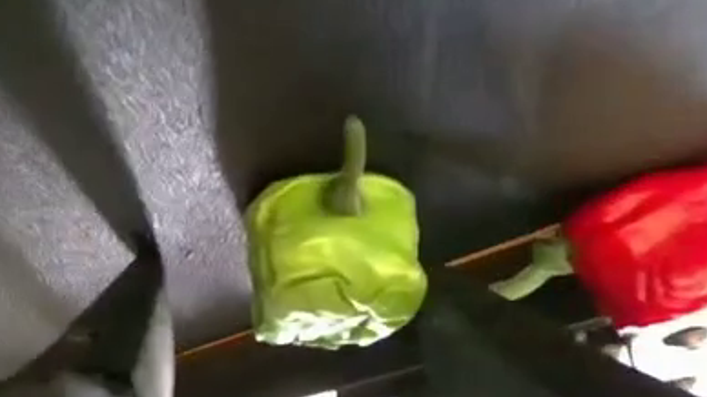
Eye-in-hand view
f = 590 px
<question>The red pepper @ x=689, y=235 is less than 200 millimetres from camera, true? (yes/no)</question>
<answer>Yes.</answer>
<question>The spot at pixel x=605, y=264 is less than 60 millimetres from camera, true? (yes/no)</question>
<answer>No.</answer>
<question>The green pepper @ x=334, y=254 is less than 50 millimetres from camera, true? (yes/no)</question>
<answer>No.</answer>
<question>The spot at pixel x=201, y=396 is less than 300 millimetres from camera, true? (yes/no)</question>
<answer>Yes.</answer>
<question>The spot at pixel x=121, y=141 is less than 200 millimetres from camera, true? (yes/no)</question>
<answer>Yes.</answer>
